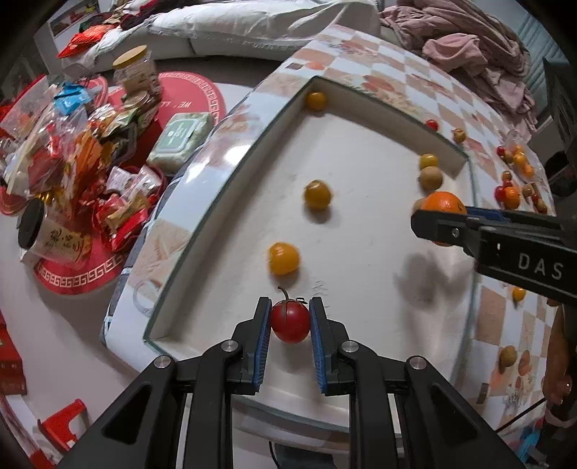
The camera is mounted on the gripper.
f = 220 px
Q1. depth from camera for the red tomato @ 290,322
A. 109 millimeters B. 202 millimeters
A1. A

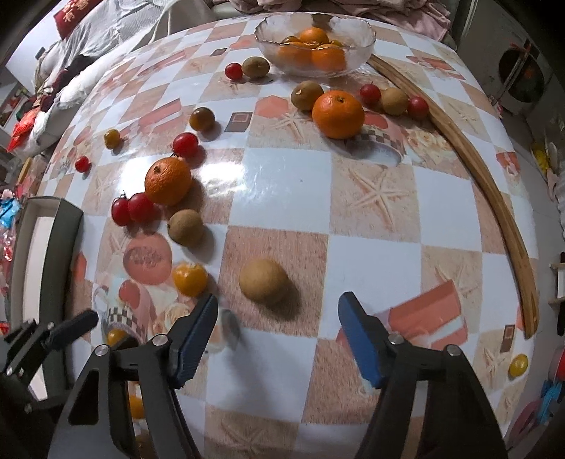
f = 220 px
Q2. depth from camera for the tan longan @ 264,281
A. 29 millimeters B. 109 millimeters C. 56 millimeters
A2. B

